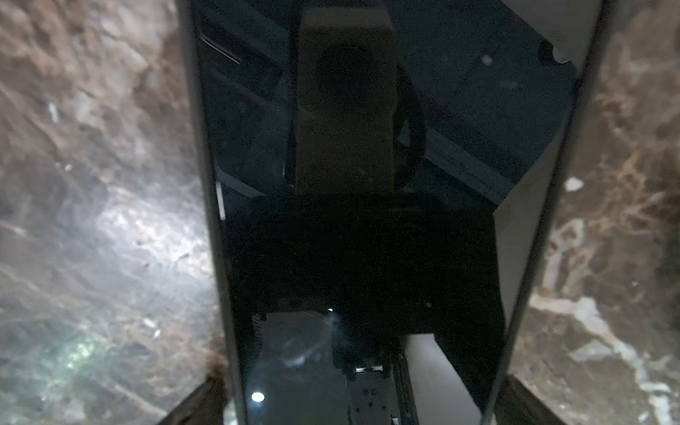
Depth estimate for point (425, 351), please. Use inches. Digits only.
=> 3.5
Would you say point (479, 32) or point (68, 273) is farther from the camera?
=> point (68, 273)
Say the depth of point (571, 58). Use inches. Digits only.
=> 2.5
What's the range from the camera to the dark phone at pixel (348, 231) in inches? Digits only.
=> 3.0
How far back from the lens is point (135, 38) in inches? Digits only.
=> 2.5
So how far away from us is point (116, 273) in this picture in inches? Digits only.
=> 3.3
